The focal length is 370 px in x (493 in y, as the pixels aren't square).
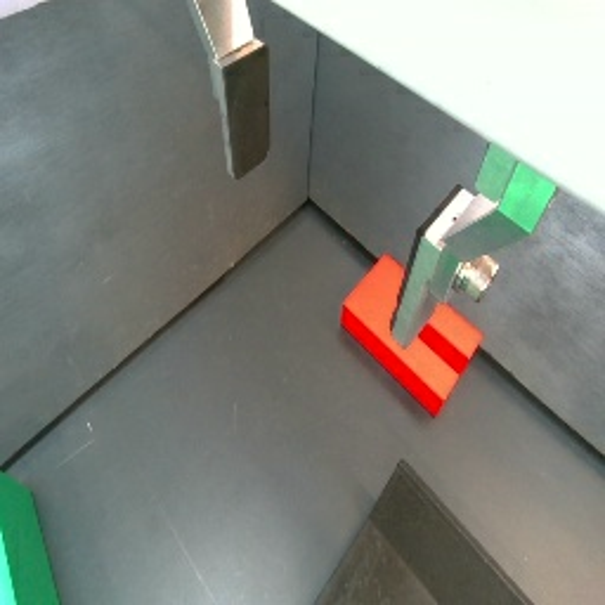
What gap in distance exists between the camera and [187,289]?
339 mm

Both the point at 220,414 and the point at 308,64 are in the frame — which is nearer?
the point at 220,414

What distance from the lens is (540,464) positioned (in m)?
0.278

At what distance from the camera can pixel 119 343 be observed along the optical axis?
12.22 inches

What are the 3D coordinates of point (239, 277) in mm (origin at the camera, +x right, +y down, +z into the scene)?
(-54, -20, 363)

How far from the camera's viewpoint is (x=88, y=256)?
0.296 metres

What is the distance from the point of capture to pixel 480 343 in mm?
313

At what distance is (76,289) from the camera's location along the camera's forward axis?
29.3 cm

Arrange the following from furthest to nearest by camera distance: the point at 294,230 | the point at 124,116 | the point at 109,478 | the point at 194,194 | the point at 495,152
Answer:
the point at 294,230, the point at 194,194, the point at 124,116, the point at 109,478, the point at 495,152

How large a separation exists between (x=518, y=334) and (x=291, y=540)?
0.709 feet

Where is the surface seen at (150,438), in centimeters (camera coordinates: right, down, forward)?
(-11.4, 7.9, 28.9)

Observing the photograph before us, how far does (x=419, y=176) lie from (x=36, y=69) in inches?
12.58

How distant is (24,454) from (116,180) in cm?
17.7

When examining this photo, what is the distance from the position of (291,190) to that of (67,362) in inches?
9.41

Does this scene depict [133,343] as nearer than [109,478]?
No

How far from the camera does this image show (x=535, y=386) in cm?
29.2

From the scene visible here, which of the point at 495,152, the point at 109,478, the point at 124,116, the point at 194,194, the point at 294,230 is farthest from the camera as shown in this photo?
the point at 294,230

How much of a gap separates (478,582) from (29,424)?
1.058 ft

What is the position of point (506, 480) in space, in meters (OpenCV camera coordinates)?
(0.157, 0.098, 0.272)

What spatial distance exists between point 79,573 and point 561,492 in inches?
13.47

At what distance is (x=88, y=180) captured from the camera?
0.966 feet

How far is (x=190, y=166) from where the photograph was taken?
335 mm

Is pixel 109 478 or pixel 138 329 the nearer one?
pixel 109 478
